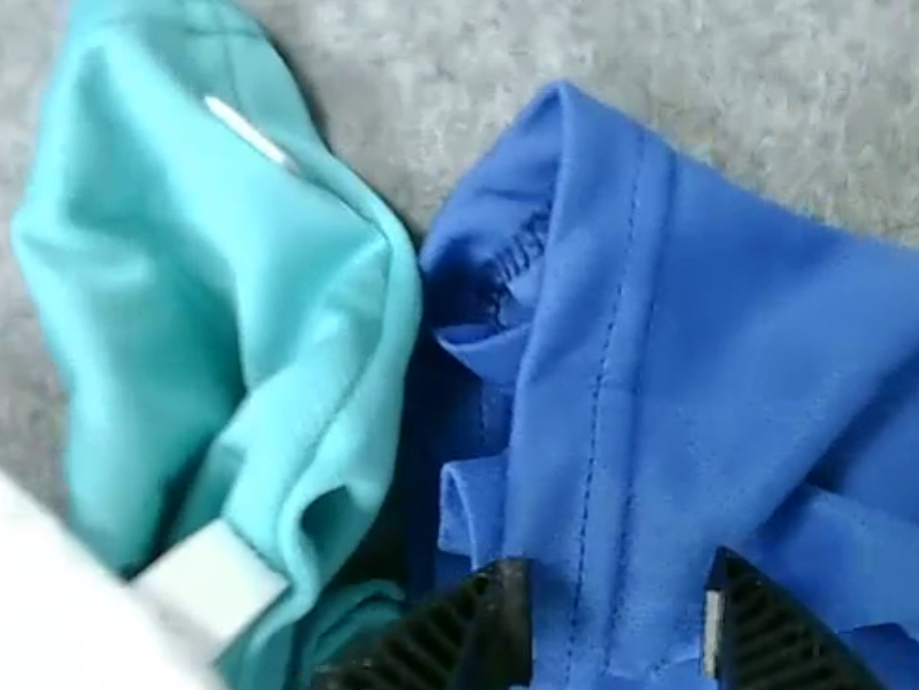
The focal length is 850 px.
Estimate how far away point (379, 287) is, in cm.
13.7
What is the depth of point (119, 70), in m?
0.13
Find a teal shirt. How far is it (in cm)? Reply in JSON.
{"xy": [208, 319], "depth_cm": 14.4}
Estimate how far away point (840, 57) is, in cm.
14.8
